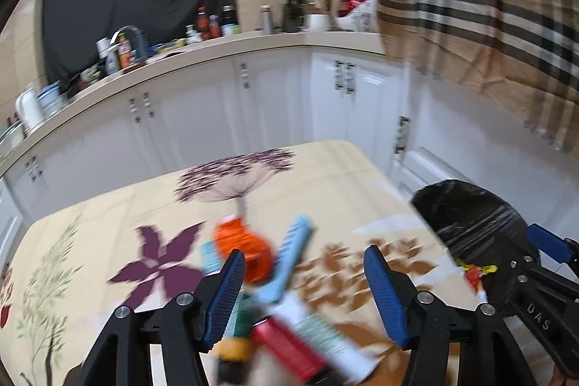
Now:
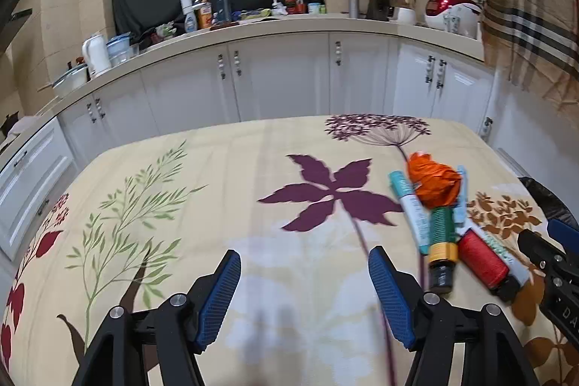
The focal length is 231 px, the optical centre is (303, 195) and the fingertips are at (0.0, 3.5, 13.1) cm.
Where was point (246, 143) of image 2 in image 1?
[114, 216]
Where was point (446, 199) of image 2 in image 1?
[256, 274]
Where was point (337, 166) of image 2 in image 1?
[171, 236]
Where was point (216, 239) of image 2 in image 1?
[83, 316]
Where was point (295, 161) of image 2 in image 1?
[141, 235]
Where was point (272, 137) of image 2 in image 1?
[133, 207]
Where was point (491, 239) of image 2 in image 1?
[317, 320]
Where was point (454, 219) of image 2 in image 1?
[256, 301]
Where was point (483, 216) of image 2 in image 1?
[322, 281]
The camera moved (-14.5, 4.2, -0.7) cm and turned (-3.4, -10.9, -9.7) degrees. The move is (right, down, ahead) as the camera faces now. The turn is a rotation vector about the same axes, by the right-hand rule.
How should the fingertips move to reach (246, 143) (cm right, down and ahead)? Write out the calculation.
Same point in image 1: (114, 216)
Lens distortion: too large to triangulate
Estimated depth ~ 30.4 cm
Right of the camera ~ -7.9 cm
Down from the camera ~ -7.1 cm
From the fingertips = (right, down, depth) - fingertips = (-7.9, -7.1, 30.4) - (0.0, 3.5, 13.1) = (-7.9, -10.6, 17.3) cm
Between the fingers? no
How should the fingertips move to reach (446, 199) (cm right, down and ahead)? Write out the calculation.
Same point in image 1: (256, 274)
Lens distortion: too large to triangulate
Estimated depth ~ 18.5 cm
Right of the camera ~ 13.2 cm
Down from the camera ~ 0.5 cm
From the fingertips = (right, down, depth) - fingertips = (13.2, 0.5, 18.5) - (0.0, 3.5, 13.1) = (13.2, -3.0, 5.4) cm
Between the fingers? no
